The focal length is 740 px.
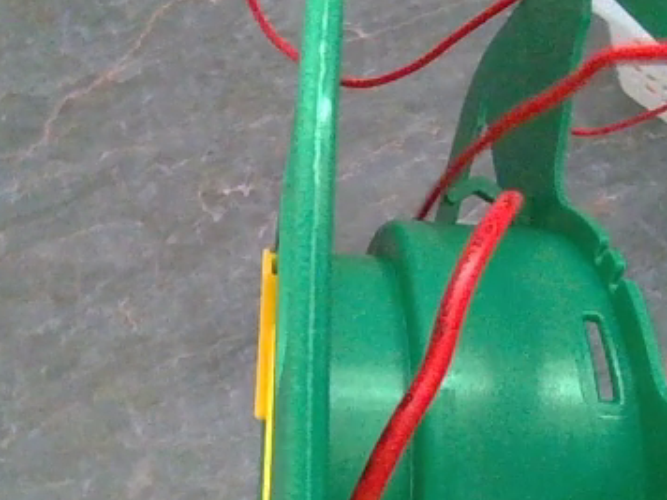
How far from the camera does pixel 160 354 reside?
1.459ft

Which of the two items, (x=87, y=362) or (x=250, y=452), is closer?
(x=250, y=452)

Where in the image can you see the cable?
(441,366)

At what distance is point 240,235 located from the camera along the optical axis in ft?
1.539

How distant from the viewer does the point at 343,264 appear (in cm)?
14.6

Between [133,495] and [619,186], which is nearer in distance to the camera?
[133,495]

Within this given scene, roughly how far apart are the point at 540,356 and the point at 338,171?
0.353 m

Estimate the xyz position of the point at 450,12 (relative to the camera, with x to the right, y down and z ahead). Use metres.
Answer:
(0.079, -0.159, 0.512)

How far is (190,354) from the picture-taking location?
442 mm

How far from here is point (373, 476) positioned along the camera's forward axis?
0.085 metres

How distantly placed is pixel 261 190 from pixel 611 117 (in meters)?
0.221

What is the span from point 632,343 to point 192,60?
1.486ft

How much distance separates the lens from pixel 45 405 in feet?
1.452

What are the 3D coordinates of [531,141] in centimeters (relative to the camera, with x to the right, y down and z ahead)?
(5.0, -2.7, 18.9)

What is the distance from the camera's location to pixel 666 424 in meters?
0.119

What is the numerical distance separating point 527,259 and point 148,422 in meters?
0.332

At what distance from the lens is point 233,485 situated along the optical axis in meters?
0.405

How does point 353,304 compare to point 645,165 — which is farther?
point 645,165
